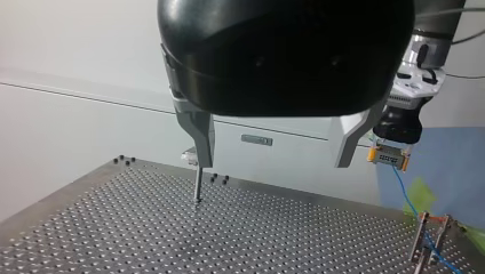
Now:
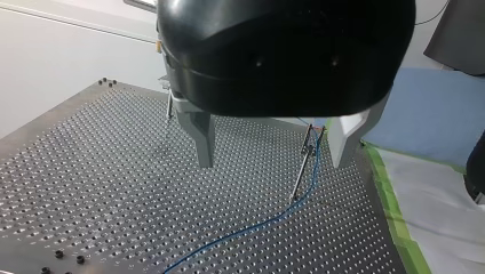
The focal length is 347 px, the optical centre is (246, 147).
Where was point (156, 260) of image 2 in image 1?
out of view
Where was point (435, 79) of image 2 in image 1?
out of view
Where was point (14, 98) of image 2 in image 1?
[32, 182]
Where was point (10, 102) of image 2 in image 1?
[28, 186]
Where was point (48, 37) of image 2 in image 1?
[70, 115]
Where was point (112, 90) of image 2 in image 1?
[129, 170]
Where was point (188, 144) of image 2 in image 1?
[223, 241]
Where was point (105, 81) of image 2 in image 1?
[122, 159]
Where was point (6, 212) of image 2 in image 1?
out of view
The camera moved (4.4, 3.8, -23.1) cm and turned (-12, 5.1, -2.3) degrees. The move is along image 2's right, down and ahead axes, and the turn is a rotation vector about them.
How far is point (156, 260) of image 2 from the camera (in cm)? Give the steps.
In image 1: out of view, so can't triangulate
Depth by eye ≈ 50.4 cm
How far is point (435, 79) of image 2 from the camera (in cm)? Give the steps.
In image 1: out of view, so can't triangulate
Depth by eye ≈ 136.6 cm
